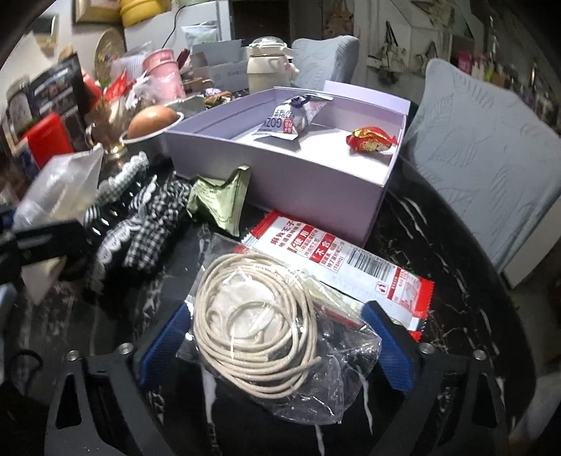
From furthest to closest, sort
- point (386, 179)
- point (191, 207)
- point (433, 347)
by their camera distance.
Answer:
point (191, 207) → point (386, 179) → point (433, 347)

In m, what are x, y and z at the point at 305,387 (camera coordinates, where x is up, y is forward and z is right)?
(-0.079, 0.095, 0.016)

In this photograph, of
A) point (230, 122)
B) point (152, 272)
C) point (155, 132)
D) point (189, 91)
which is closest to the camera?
point (152, 272)

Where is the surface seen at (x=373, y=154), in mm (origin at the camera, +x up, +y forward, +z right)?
(108, 240, 124)

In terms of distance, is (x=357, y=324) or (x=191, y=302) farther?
(x=191, y=302)

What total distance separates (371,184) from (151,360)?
0.14 m

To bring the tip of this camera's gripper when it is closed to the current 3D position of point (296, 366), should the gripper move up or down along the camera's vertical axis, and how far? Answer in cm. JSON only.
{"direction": "down", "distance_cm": 2.4}

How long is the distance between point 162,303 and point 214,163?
0.12 metres

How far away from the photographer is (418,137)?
40.1 cm

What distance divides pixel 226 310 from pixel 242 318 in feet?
0.03

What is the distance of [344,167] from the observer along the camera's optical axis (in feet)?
0.72

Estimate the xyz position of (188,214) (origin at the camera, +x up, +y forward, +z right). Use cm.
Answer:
(2.1, 17.0, -7.4)

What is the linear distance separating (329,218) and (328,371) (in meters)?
0.10

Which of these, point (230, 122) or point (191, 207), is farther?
point (230, 122)

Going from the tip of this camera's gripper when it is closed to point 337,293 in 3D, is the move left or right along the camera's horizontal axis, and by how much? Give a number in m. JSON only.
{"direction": "right", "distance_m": 0.035}

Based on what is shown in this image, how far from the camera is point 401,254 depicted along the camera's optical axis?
0.15 metres

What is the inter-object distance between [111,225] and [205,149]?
10.3 cm

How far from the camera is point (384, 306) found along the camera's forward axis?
11.2cm

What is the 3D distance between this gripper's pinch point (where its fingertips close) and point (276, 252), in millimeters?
32

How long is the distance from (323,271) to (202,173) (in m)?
0.15

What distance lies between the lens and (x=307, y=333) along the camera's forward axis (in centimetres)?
9.9

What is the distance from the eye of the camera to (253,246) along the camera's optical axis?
15.1 centimetres

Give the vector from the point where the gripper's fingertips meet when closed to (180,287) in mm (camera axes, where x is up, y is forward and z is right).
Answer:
(3, 8, -68)

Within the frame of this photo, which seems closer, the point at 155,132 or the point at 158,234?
the point at 158,234

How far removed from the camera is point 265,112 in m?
0.31

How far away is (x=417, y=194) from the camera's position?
197 millimetres

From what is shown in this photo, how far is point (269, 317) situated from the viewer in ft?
0.33
